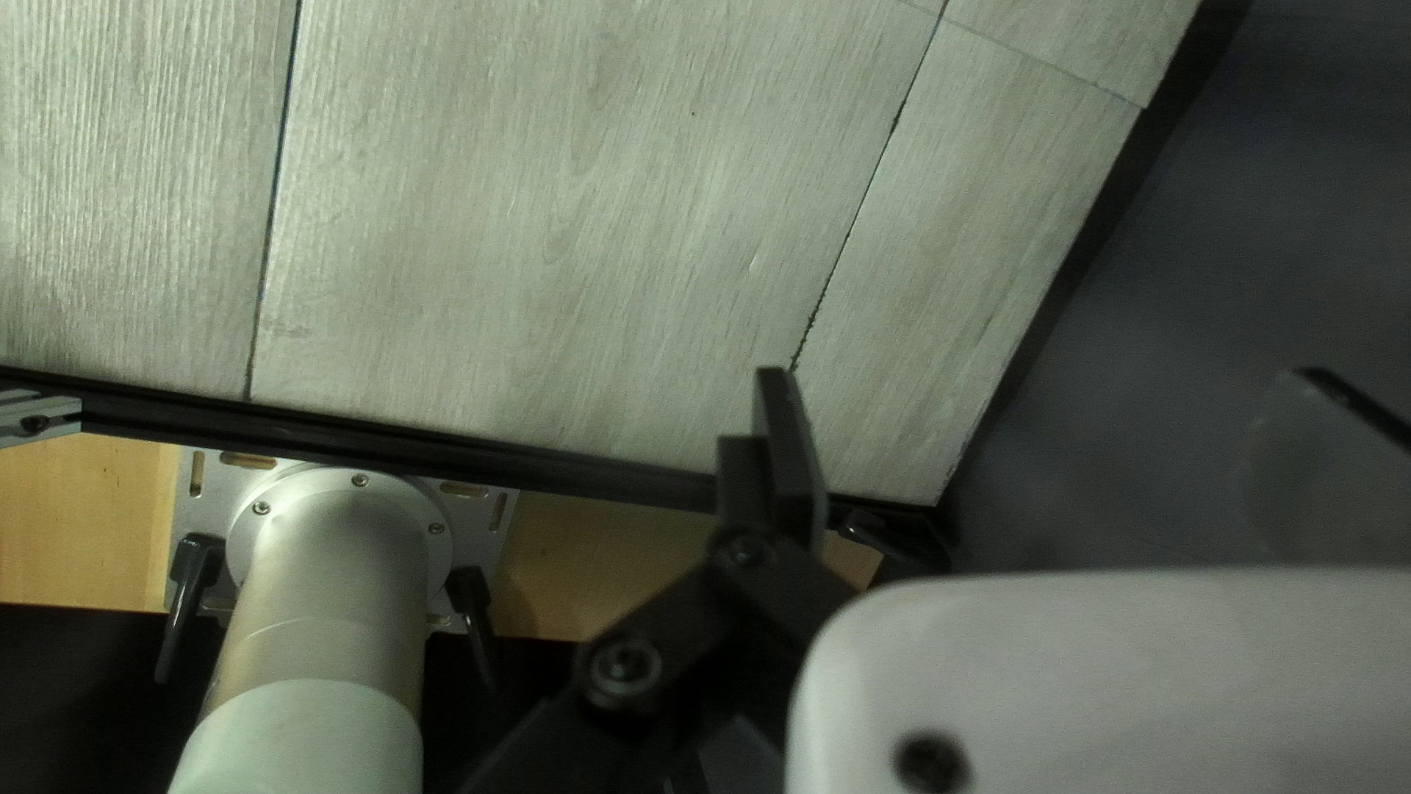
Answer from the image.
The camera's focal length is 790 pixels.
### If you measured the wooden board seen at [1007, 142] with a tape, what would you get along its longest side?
Around 29.5cm long.

